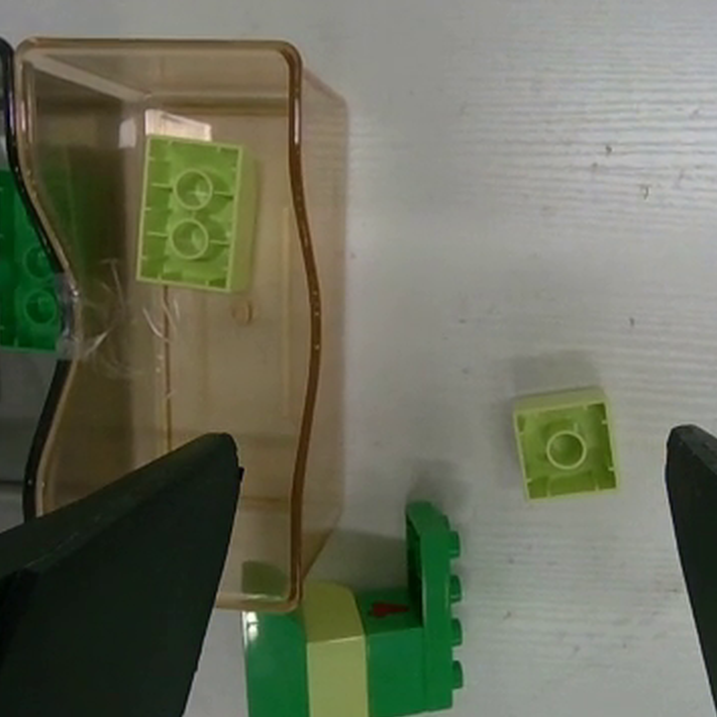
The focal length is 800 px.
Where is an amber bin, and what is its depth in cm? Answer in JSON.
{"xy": [166, 366], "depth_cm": 28.9}
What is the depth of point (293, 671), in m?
0.253
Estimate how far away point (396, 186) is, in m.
0.274
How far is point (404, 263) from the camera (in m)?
0.278
